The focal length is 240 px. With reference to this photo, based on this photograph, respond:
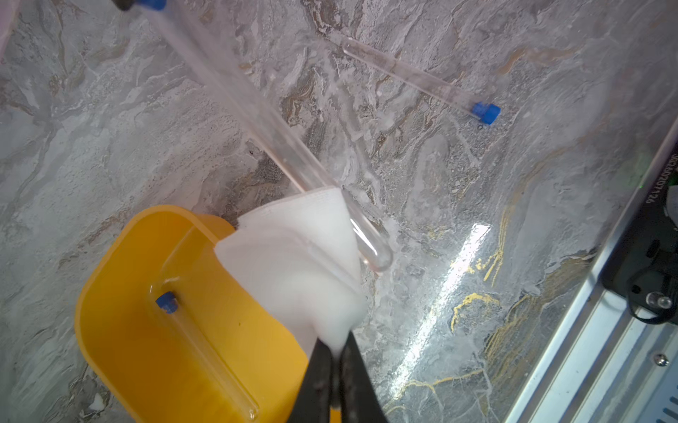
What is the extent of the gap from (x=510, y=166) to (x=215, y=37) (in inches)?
13.13

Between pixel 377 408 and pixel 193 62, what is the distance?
1.107 ft

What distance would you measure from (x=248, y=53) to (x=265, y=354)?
1.006ft

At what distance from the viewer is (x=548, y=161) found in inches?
8.69

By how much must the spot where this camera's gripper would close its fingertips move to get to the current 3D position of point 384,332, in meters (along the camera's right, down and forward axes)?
(0.049, 0.069, 0.147)

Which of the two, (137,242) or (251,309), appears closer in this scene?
(137,242)

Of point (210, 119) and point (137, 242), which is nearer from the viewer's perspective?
point (137, 242)

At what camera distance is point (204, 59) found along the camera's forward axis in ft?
0.875

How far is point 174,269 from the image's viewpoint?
0.883 feet

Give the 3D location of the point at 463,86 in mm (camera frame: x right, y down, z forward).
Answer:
(124, -111, 231)

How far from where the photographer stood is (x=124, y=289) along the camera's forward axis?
24.3cm

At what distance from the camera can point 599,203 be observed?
0.215 meters

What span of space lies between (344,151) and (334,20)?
0.420ft

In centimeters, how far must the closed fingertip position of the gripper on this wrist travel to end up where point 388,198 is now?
16.6

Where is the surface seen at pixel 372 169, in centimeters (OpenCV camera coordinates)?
(3.7, -3.7, 24.3)

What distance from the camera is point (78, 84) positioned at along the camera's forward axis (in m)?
0.289

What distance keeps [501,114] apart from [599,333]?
0.684 feet

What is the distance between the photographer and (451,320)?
0.234 metres

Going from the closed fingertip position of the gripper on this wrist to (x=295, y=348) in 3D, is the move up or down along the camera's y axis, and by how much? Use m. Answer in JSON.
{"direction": "down", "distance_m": 0.089}

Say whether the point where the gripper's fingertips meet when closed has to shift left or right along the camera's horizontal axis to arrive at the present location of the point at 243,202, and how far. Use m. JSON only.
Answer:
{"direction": "left", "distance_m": 0.102}

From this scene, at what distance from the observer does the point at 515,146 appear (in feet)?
0.737

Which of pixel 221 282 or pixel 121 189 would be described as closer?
pixel 221 282

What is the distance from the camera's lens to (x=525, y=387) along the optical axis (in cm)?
22.5

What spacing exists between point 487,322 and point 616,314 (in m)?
0.109

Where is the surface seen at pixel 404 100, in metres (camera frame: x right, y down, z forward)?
(0.068, -0.101, 0.238)
